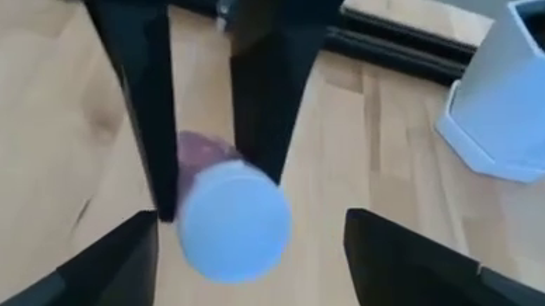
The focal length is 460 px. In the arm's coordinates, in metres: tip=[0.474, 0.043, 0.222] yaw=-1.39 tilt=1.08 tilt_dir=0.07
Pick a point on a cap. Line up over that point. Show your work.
Cap: at (231, 223)
Going straight down, the gripper lands at: (255, 233)
Gap right in the image ~ -0.007 m
Gap up in the image ~ -0.002 m
Image right, in the arm's axes = (cos(yaw), sin(yaw)) = (cos(-1.39), sin(-1.39)) = (0.180, -0.984)
Image up, in the arm's axes = (-sin(yaw), cos(yaw)) = (0.984, 0.180)
Move = gap right * image right + gap up * image up = -0.007 * (0.180, -0.984) + (-0.002) * (0.984, 0.180) = (-0.003, 0.007) m
Target = tip + move = (0.474, 0.043) + (-0.003, 0.007) = (0.471, 0.050) m
Length of the move = sqrt((-0.003)**2 + 0.007**2) = 0.008 m
Already lined up (within 0.02 m)? 0.008 < 0.02, so yes
